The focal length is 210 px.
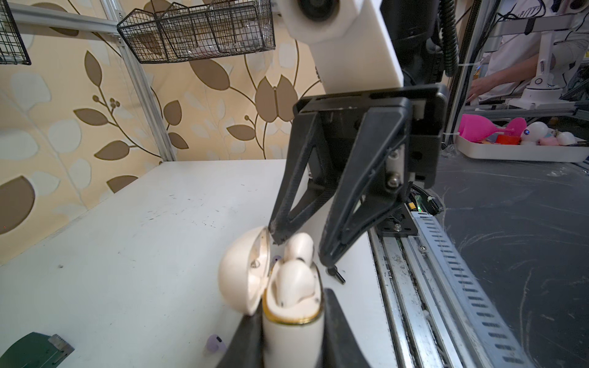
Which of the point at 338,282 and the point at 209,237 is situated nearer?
the point at 338,282

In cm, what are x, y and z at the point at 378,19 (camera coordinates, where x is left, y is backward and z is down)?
(-4.3, -10.4, -7.7)

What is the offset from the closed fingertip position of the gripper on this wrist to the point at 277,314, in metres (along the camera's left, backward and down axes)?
(0.005, 0.028, -0.010)

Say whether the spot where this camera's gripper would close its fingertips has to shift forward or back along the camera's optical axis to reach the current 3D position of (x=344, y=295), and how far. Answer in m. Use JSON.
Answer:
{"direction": "forward", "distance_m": 0.190}

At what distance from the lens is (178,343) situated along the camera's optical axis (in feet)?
0.828

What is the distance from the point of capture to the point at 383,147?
111 mm

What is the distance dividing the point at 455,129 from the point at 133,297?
84.6 centimetres

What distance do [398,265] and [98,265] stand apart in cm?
52.0

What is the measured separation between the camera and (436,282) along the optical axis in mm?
289

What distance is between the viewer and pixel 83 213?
54.6cm

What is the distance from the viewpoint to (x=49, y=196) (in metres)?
0.484

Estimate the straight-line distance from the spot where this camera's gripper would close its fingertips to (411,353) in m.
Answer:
0.224

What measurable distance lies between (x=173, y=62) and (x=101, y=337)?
653 millimetres

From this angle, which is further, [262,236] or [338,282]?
[338,282]

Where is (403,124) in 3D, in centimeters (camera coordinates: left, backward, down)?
(-6.2, -11.5, -3.1)

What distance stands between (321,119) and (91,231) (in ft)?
1.916

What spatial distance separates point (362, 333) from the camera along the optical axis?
24.5 cm

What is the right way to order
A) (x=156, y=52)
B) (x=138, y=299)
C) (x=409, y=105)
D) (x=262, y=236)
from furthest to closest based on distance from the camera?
(x=156, y=52) → (x=138, y=299) → (x=409, y=105) → (x=262, y=236)

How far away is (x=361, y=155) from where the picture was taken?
0.372 feet

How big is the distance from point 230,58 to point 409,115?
0.678m

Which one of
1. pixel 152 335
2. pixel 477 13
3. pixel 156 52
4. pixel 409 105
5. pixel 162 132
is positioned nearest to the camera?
pixel 409 105

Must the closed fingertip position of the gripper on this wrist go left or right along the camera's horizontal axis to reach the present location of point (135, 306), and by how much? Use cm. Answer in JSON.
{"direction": "left", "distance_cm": 23.0}

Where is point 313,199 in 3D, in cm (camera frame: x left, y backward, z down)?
(-1.5, -15.5, 1.1)

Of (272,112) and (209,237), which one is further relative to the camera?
(272,112)

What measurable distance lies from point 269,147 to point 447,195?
55.1 cm

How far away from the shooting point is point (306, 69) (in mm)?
629

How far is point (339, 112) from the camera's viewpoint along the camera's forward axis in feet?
0.452
